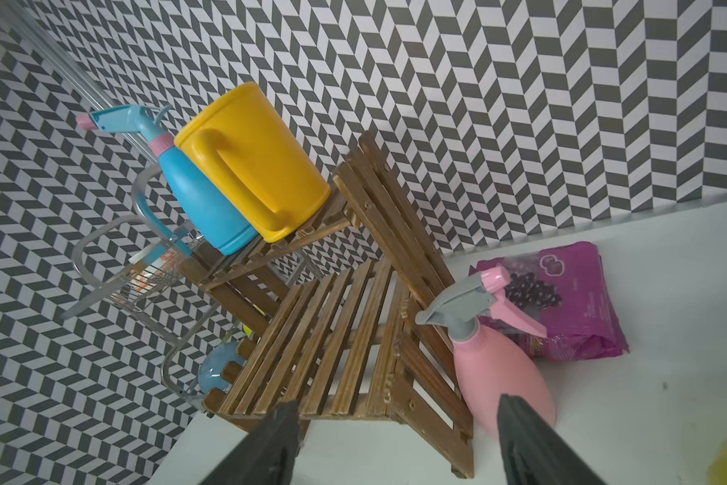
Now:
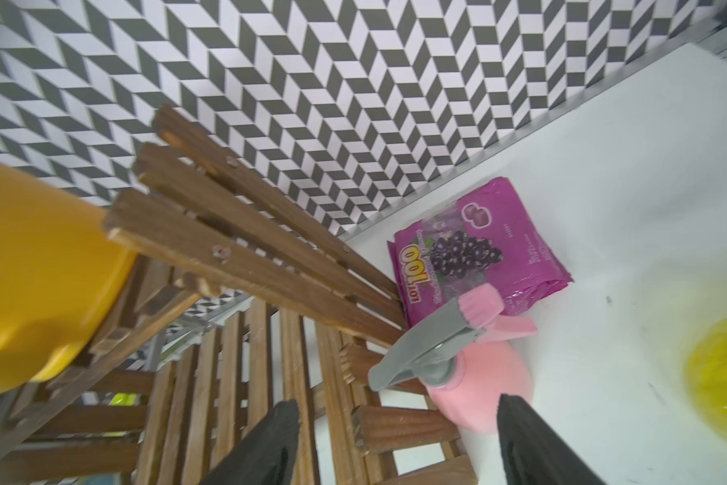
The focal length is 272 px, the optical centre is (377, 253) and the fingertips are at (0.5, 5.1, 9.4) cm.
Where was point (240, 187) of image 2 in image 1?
[386, 182]
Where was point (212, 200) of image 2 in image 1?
[372, 181]
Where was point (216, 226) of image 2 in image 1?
[369, 194]
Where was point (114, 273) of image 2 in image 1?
[321, 198]
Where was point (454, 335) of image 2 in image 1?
[472, 290]
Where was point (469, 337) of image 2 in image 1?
[483, 300]
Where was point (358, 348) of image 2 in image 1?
[416, 306]
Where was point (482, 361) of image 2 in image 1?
[499, 348]
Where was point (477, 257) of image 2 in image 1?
[540, 298]
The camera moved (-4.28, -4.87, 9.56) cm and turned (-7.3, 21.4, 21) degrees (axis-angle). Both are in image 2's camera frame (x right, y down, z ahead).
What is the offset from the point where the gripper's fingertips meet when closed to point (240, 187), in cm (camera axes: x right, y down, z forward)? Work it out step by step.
Same point in image 1: (386, 182)
Lens distortion: small, but non-square pixels can throw off triangulation
Estimated depth: about 17.1 cm
Right of the camera: about -8.6 cm
Down from the camera: about -3.9 cm
Offset = (right, down, depth) - fingertips = (-8.6, -3.9, 17.1) - (0.5, 5.1, 9.4) = (-9.1, -9.0, 7.7) cm
Is that point where the fingertips would close? no
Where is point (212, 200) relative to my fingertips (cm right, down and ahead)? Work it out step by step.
Same point in image 1: (372, 181)
Lens distortion: small, but non-square pixels can throw off triangulation
Estimated depth: about 13.9 cm
Right of the camera: about -8.5 cm
Down from the camera: about -2.5 cm
Offset = (right, down, depth) - fingertips = (-8.5, -2.5, 13.9) - (0.5, 5.1, 9.4) = (-9.0, -7.6, 4.5) cm
Is that point where the fingertips would close? no
